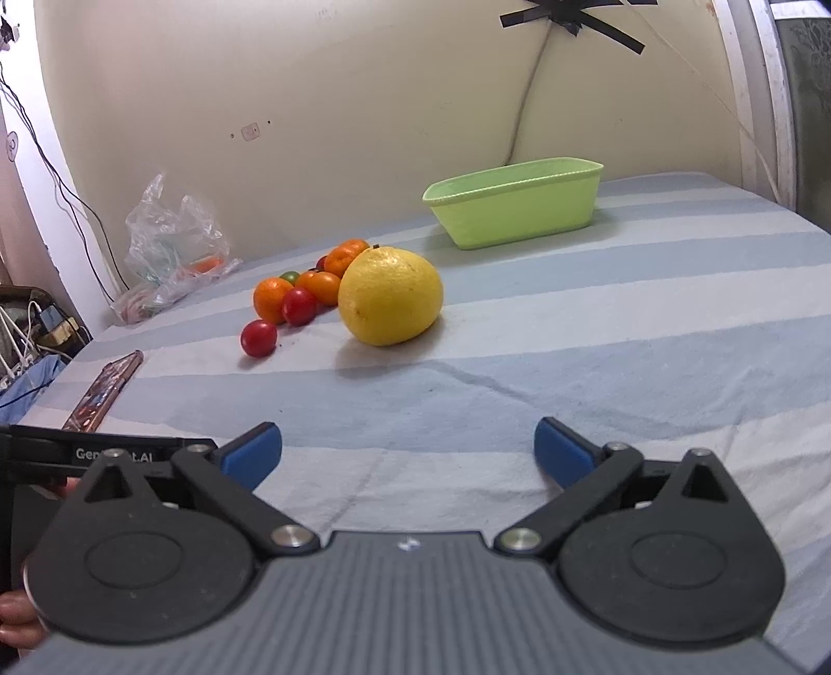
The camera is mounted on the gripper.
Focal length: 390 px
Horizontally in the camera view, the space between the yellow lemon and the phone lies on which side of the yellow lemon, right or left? Left.
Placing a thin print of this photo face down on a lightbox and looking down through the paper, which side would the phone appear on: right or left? Right.
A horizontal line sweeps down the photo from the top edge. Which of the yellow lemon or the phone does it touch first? The yellow lemon.
